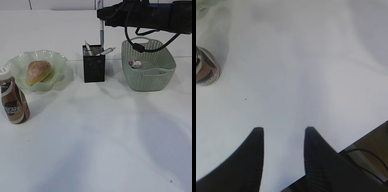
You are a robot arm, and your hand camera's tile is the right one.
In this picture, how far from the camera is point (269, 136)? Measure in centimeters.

39.7 centimeters

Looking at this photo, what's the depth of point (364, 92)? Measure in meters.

0.450 meters

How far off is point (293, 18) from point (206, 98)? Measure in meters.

0.241 meters

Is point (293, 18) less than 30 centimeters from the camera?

no

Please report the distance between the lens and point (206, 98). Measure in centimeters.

37.0 centimeters

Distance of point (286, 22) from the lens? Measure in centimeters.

41.1 centimeters

